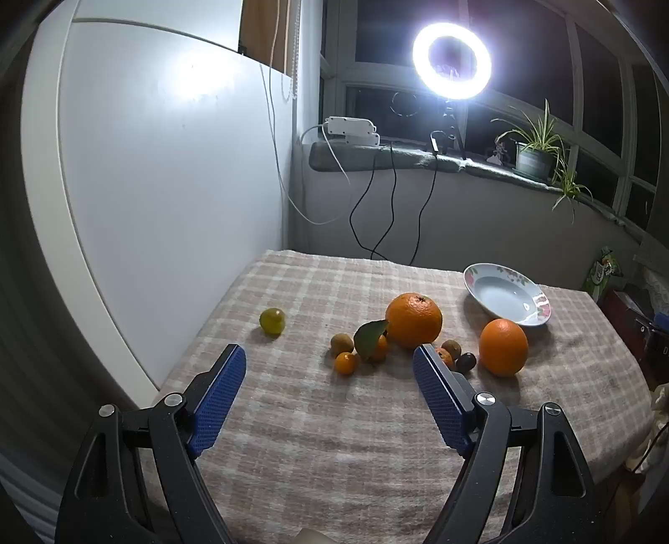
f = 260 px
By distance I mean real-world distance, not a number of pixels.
point (132,303) to point (522,350) dist	43.7 cm
point (361,94) vs point (170,374) farther	Point (361,94)
camera-to-point (544,332) distance	31.6 cm
